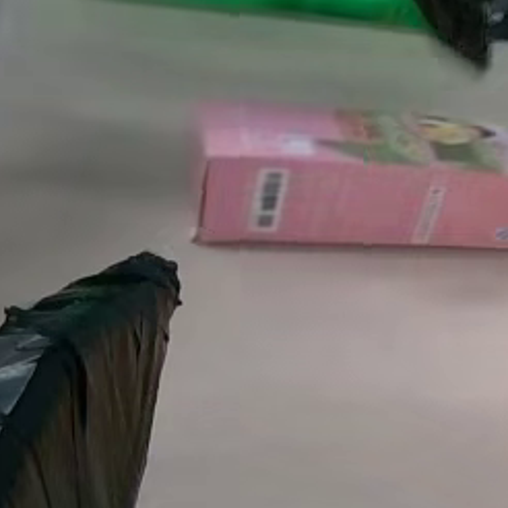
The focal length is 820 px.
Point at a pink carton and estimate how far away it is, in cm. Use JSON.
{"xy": [292, 176], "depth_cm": 38.1}
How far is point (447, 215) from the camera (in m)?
0.411
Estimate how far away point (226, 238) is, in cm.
39.0
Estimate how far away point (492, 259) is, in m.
0.426
